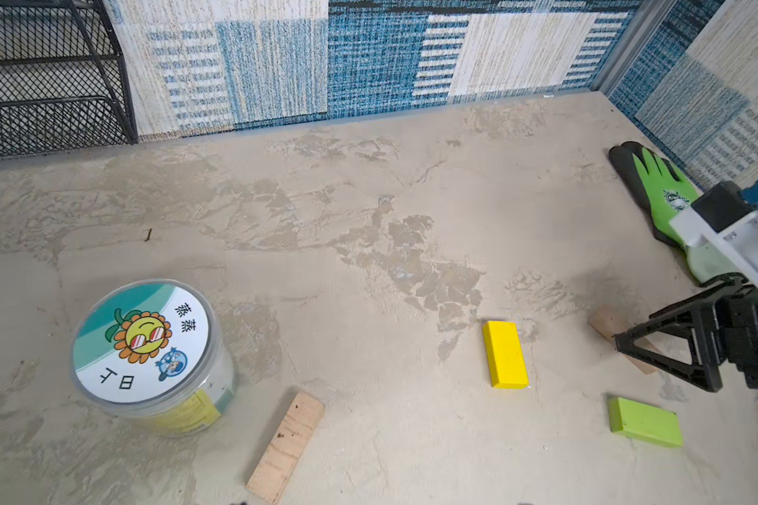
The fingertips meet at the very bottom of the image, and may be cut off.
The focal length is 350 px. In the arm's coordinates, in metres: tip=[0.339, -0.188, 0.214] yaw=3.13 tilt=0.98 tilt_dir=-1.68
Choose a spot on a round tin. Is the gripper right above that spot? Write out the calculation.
Round tin: pixel (153, 355)
Where the gripper would land: (339, 498)
Gap right in the image: about -0.122 m
Gap up in the image: about 0.073 m
Image right, in the arm's axes = (cos(yaw), sin(yaw)) = (cos(3.13), sin(3.13)) = (-1.000, 0.012)
Image up, in the arm's axes = (-sin(yaw), cos(yaw)) = (-0.012, -1.000)
Move = gap right * image right + gap up * image up = -0.122 * (-1.000, 0.012) + 0.073 * (-0.012, -1.000) = (0.121, -0.074) m
New position = tip + move = (0.339, -0.188) + (0.121, -0.074) = (0.460, -0.262) m
Distance to move = sqrt(0.121^2 + (-0.074)^2) = 0.142 m
Lined up (within 0.02 m)? 0.142 >= 0.02, so no
